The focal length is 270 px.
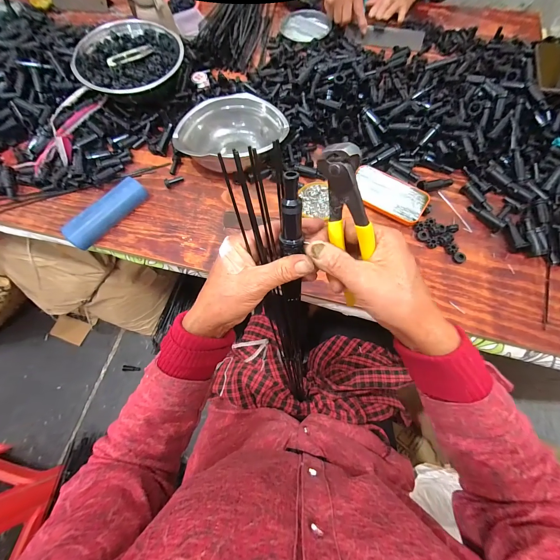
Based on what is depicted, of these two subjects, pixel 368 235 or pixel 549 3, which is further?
pixel 549 3

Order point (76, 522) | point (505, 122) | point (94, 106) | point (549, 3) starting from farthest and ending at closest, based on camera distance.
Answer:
point (549, 3) > point (94, 106) > point (505, 122) > point (76, 522)

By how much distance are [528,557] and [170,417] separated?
0.31 meters

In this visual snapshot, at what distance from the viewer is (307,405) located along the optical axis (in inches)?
19.81

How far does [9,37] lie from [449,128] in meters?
1.03

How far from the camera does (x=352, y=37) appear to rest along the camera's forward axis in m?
0.69

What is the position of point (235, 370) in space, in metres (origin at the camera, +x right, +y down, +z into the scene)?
(-0.087, 0.175, 0.516)

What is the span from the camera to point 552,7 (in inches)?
42.36

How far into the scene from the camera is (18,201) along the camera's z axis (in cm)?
55.3

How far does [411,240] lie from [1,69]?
96.3 cm

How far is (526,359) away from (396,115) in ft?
1.63

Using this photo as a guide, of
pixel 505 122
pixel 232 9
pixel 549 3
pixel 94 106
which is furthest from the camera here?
pixel 549 3

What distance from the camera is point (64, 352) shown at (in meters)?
1.24

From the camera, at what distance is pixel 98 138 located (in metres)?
0.58

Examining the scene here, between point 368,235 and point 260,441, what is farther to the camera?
point 260,441

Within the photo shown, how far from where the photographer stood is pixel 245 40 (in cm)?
69.7

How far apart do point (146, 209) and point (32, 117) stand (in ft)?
1.19

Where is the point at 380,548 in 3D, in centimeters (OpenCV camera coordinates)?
(6.9, 18.3, 18.2)

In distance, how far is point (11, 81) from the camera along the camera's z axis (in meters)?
0.59

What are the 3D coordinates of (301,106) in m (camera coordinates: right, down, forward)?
(0.046, -0.375, 0.574)

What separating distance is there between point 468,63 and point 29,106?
3.314 ft

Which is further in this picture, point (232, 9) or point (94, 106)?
point (232, 9)

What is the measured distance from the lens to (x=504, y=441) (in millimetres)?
228
